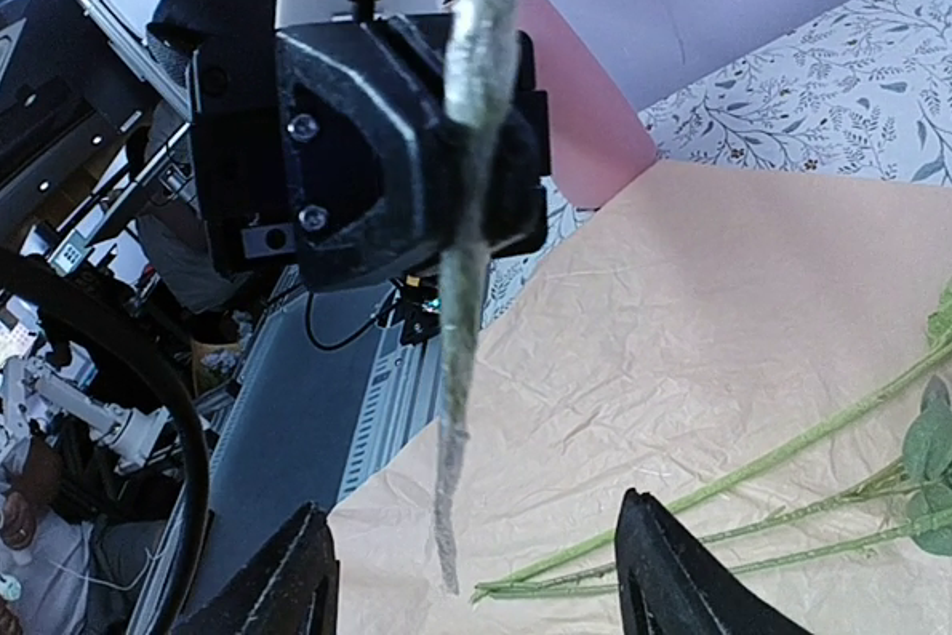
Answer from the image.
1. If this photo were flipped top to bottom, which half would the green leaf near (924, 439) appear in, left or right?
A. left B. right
B
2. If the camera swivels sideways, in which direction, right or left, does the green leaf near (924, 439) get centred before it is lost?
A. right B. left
A
